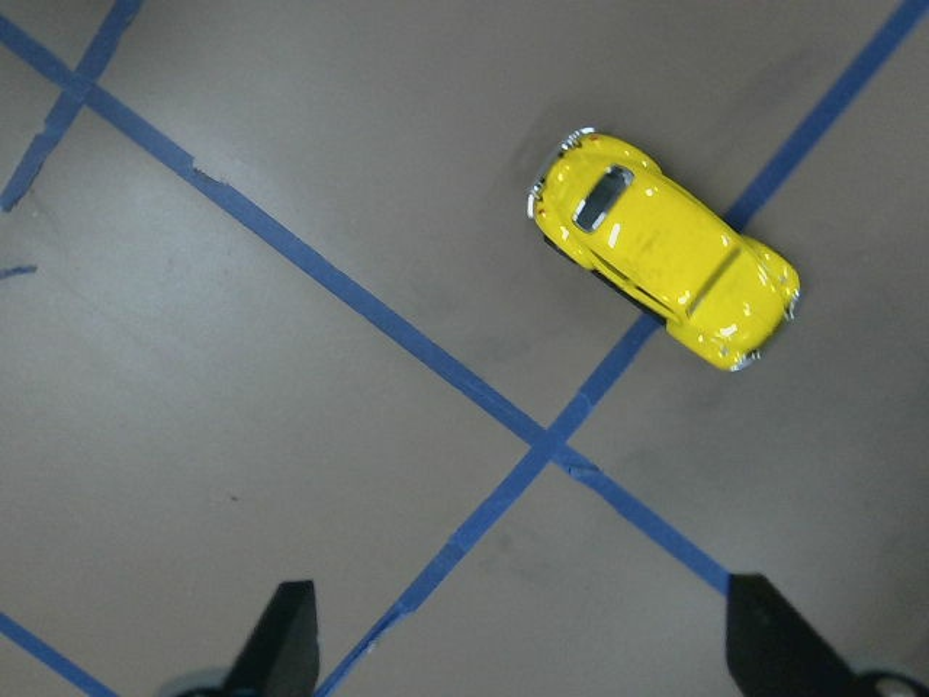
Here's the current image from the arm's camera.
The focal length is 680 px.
Input: camera view, up or down, to get the fingers pointed at the car at (604, 206)
Output: up
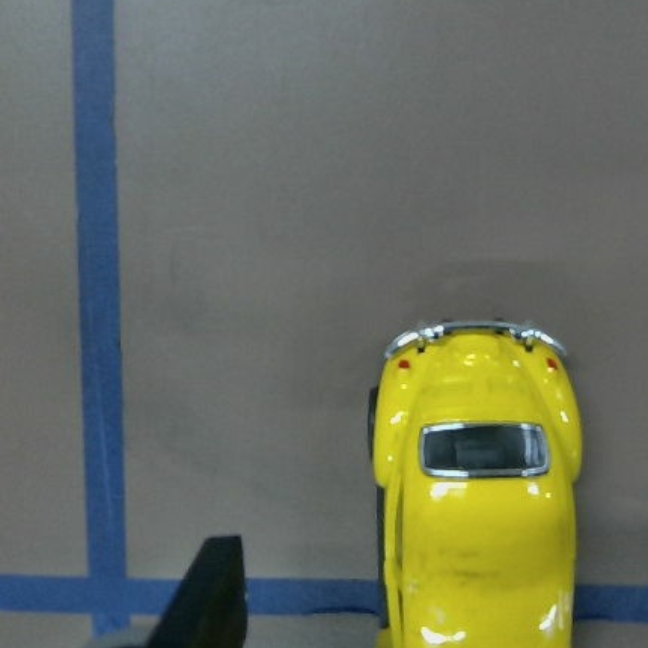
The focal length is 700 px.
Input: camera view, up or down, to get the fingers pointed at the car at (473, 407)
Output: up
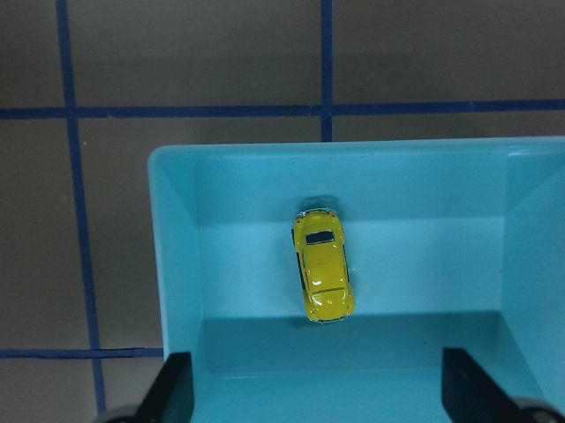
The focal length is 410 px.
Input: camera view, up or down, to get the fingers pointed at the car at (319, 238)
Output: up
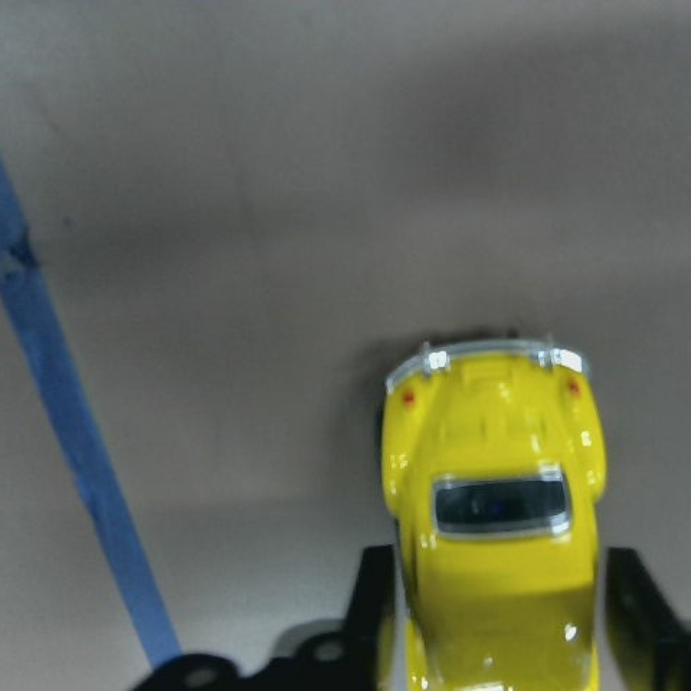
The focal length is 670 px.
Input: camera view, up or down, to get the fingers pointed at the car at (491, 428)
Output: up
